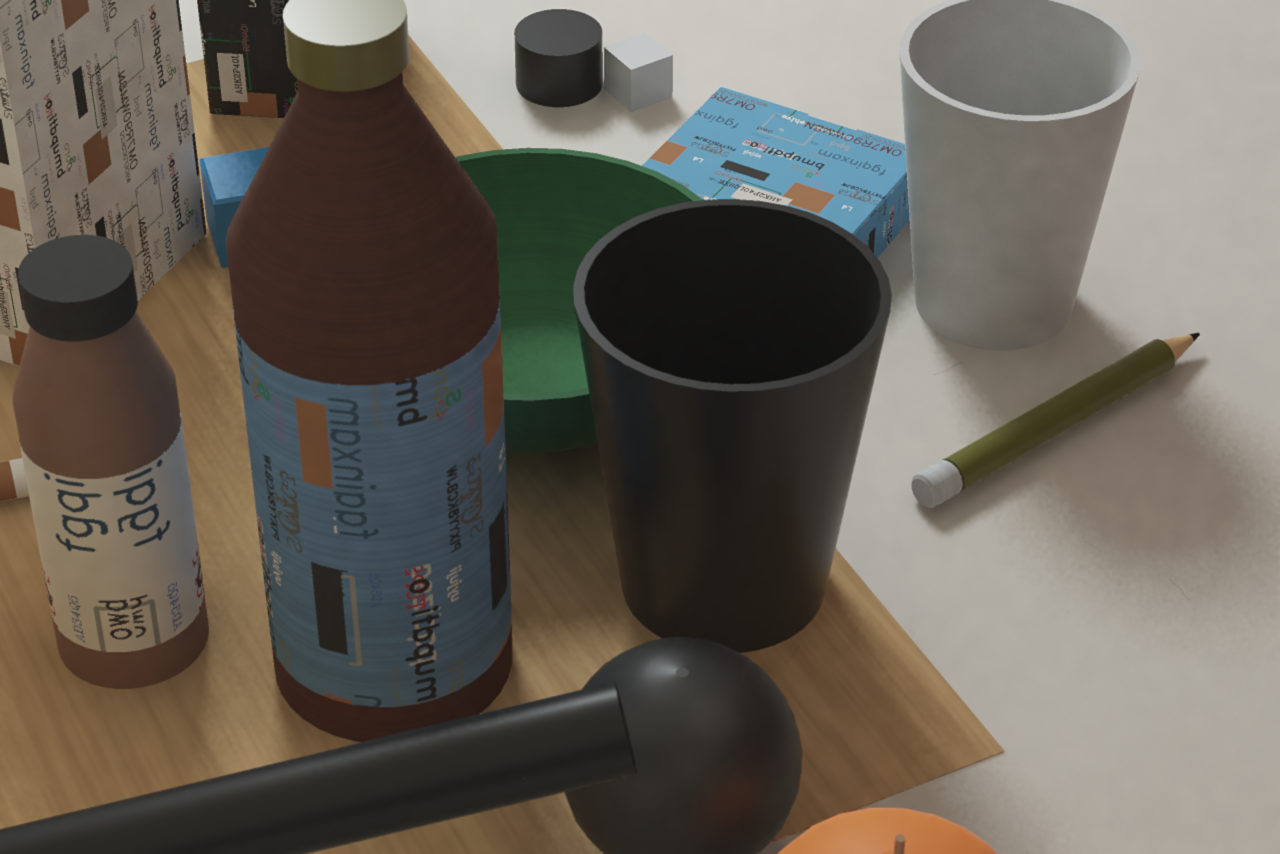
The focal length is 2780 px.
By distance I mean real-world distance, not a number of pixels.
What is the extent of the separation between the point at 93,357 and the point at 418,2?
39.4 centimetres

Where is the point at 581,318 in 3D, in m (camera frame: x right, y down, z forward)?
(-0.016, -0.030, 0.760)

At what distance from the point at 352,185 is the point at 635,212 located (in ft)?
0.843

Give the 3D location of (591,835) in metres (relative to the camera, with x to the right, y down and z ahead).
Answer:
(-0.013, 0.107, 0.729)

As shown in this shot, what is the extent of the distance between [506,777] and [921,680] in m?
0.215

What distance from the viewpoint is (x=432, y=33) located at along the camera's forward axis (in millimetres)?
1080

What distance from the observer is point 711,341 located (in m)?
0.826

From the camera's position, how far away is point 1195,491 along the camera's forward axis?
0.874m

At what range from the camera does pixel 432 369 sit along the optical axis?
2.325 ft

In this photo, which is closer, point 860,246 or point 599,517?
point 860,246

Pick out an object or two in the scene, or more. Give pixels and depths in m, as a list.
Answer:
- marker (1047,420): 0.884 m
- ball (694,754): 0.709 m

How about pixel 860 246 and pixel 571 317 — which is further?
pixel 571 317

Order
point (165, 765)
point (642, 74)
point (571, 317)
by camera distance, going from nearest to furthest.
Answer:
point (165, 765) → point (571, 317) → point (642, 74)

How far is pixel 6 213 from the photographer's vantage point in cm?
87.6

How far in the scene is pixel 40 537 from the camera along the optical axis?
2.562ft

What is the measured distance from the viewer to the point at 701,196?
3.131 feet

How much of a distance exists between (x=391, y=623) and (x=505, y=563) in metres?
0.041

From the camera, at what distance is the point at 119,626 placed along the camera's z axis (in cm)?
78.9
